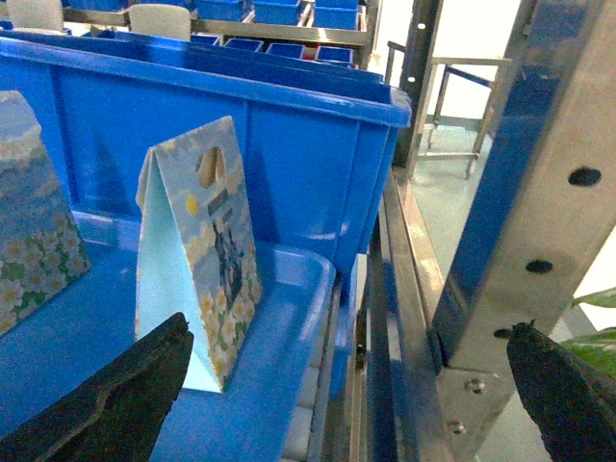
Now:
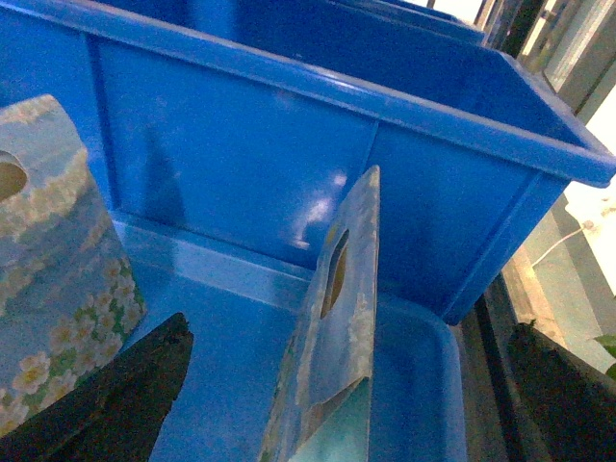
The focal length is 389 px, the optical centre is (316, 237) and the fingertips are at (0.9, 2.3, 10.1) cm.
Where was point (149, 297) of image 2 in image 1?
[94, 260]
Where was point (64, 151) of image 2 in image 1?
[24, 123]
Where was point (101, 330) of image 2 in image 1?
[48, 263]
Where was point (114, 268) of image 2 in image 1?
[60, 219]
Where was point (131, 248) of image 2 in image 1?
[85, 231]
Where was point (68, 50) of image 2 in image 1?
[38, 79]
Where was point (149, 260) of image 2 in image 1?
[100, 239]
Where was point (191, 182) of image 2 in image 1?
[129, 175]
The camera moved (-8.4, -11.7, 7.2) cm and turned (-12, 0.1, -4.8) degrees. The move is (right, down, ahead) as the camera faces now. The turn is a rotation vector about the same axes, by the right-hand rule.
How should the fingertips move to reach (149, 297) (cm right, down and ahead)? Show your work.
Match in image 1: (94, 260)
Lens distortion: small
Corrected for the turn = (94, 260) rotated by (12, -0.1, 4.8) degrees = (92, 159)
Parallax in y = 159 - 297 = -138 px
Pixels from centre = 159 - 237 = -78 px
Depth = (focal length * move down - pixels from centre * move ahead) / parallax = (389 * (-11.7) - (-78) * 7.2) / (-138) = (-4551.3 - (-561.6)) / (-138) = -3989.7 / (-138) = 28.9 cm
Right of the camera ≈ -12.5 cm
Down from the camera ≈ 4.6 cm
Offset = (right, down, depth) - fingertips = (-12.5, 4.6, 28.9) - (0.9, 2.3, 10.1) = (-13.4, 2.3, 18.8) cm
Is that point where the fingertips would close? no
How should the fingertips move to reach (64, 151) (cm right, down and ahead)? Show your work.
Match in image 1: (24, 123)
Lens distortion: small
Corrected for the turn = (24, 123) rotated by (12, -0.1, 4.8) degrees = (9, -1)
Parallax in y = -1 - 151 = -152 px
Pixels from centre = -1 - 237 = -238 px
Depth = (focal length * move down - pixels from centre * move ahead) / parallax = (389 * (-11.7) - (-238) * 7.2) / (-152) = (-4551.3 - (-1713.6)) / (-152) = -2837.7 / (-152) = 18.7 cm
Right of the camera = (x - centre x) * depth / focal length = (64 - 316) * 18.7 / 389 = -12.1 cm
Down from the camera = (y - centre y) * depth / focal length = (151 - 237) * 18.7 / 389 = -4.1 cm
Offset = (right, down, depth) - fingertips = (-12.1, -4.1, 18.7) - (0.9, 2.3, 10.1) = (-13.0, -6.4, 8.6) cm
Is that point where the fingertips would close? no
